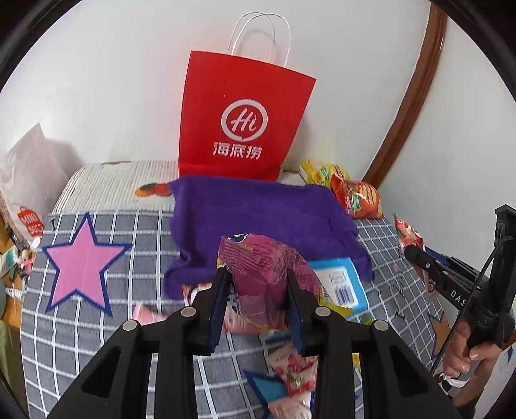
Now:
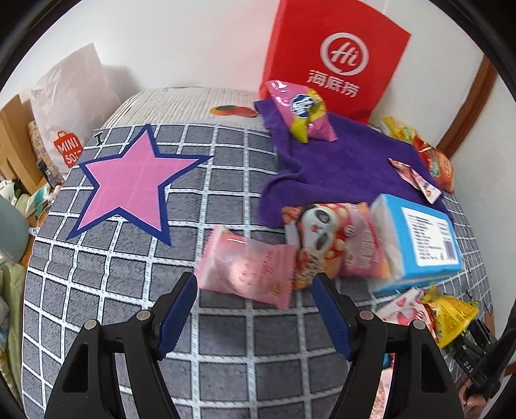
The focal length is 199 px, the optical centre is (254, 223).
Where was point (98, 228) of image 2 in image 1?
[65, 305]
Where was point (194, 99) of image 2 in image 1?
[124, 178]
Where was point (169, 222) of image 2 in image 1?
[109, 300]
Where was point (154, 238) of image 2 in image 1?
[101, 312]
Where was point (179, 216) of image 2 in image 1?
[115, 295]
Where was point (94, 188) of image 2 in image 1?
[56, 271]
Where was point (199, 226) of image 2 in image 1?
[128, 303]
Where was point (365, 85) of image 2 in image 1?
[268, 144]
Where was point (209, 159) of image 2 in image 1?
[131, 246]
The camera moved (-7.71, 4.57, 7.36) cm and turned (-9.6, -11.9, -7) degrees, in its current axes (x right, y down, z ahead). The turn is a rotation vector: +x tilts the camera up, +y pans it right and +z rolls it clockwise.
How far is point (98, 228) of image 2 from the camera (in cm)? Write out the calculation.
In image 1: (65, 305)
Lens distortion: too large to triangulate
Depth by eye ≈ 15.4 cm
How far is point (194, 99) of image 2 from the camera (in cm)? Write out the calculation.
In image 1: (124, 178)
Lens distortion: too large to triangulate
Depth by eye ≈ 31.3 cm
